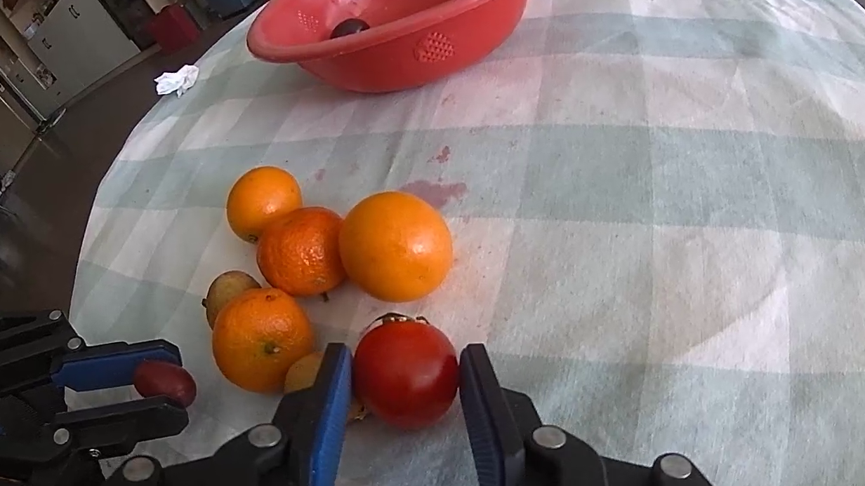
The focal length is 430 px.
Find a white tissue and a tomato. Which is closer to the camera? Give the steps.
White tissue: pixel (182, 78), depth: about 37.4 cm
Tomato: pixel (404, 367), depth: about 11.6 cm
Compare the depths: 11.6 < 37.4
Closer to the camera: tomato
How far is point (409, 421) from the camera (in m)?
0.117
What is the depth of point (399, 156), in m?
0.205
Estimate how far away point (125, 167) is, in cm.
33.9
